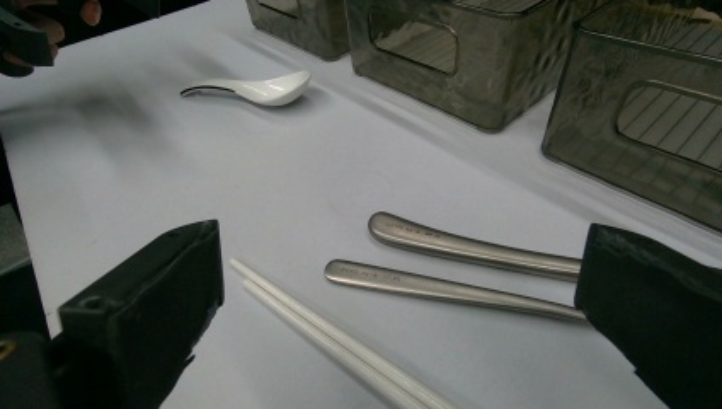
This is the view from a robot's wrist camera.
depth reading for pixel (418, 305) (cm): 16.8
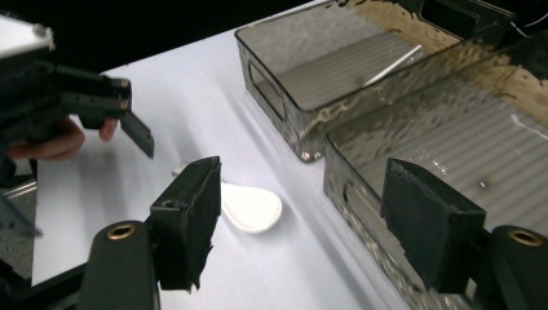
depth reading for pixel (356, 41) (cm): 41.0
